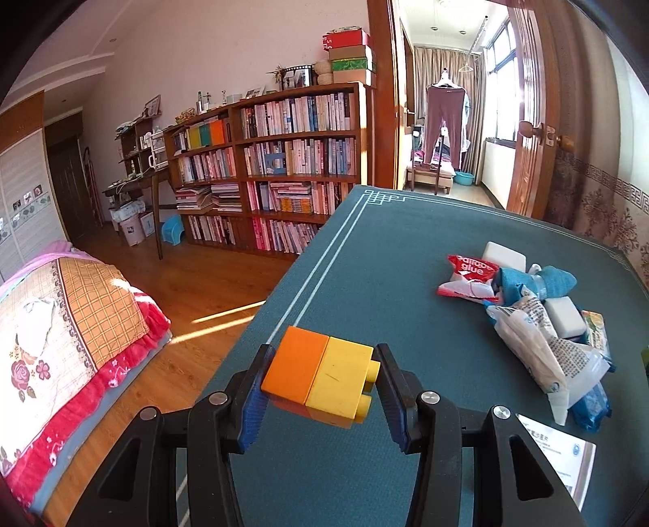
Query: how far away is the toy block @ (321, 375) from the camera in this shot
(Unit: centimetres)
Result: 9.1 cm
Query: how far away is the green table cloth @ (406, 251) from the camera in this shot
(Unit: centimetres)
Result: 31.9 cm
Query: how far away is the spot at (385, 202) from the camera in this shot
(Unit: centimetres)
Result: 44.7 cm
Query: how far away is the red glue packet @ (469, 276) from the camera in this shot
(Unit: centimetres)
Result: 23.7 cm
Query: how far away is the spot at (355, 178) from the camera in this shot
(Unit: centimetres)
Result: 120.6 cm
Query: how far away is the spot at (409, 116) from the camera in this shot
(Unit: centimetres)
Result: 239.8 cm
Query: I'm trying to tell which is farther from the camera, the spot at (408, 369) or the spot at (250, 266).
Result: the spot at (250, 266)
